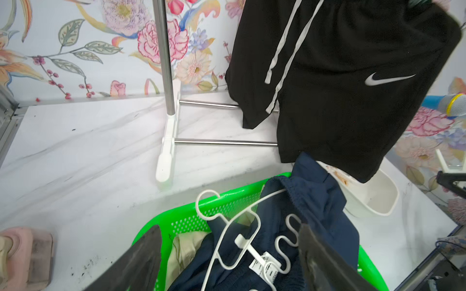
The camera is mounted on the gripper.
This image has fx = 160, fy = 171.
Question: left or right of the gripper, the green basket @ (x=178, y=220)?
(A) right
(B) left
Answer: (B)

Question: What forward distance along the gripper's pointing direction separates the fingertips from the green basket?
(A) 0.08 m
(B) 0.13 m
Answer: (B)

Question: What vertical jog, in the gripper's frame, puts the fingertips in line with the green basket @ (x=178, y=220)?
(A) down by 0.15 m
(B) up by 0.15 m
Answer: (A)

